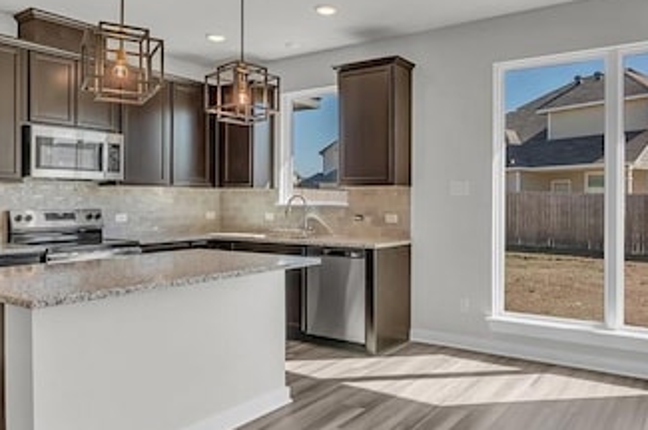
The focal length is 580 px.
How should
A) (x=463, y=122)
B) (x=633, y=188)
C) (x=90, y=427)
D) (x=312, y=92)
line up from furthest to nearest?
(x=312, y=92), (x=463, y=122), (x=633, y=188), (x=90, y=427)

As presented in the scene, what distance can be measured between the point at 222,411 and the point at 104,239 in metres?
2.81

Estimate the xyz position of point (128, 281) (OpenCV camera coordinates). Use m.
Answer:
(-0.81, 0.28, 2.50)

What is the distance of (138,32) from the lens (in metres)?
2.55

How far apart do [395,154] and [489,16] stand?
1310 mm

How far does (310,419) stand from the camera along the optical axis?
3.26 meters

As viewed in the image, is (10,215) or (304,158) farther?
(304,158)

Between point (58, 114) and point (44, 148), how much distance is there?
0.32m

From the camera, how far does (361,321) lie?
15.1ft

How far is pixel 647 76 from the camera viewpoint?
392cm

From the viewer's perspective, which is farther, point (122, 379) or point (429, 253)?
point (429, 253)

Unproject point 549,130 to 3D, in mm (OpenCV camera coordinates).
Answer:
(1751, -656, 4373)

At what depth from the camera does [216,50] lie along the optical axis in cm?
577

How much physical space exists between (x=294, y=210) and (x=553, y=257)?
2616 millimetres

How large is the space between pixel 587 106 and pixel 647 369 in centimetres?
191

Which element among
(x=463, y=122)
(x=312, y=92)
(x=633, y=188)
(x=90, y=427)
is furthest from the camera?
(x=312, y=92)

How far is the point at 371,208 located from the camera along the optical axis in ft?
17.3

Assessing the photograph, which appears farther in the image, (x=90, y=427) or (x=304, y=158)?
(x=304, y=158)

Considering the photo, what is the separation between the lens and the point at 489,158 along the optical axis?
4.55 metres

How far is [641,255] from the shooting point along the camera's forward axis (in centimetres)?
395

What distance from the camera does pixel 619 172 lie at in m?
4.00

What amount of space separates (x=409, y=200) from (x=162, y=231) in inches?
102

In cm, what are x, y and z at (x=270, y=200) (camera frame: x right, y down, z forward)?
(-54, -16, 614)
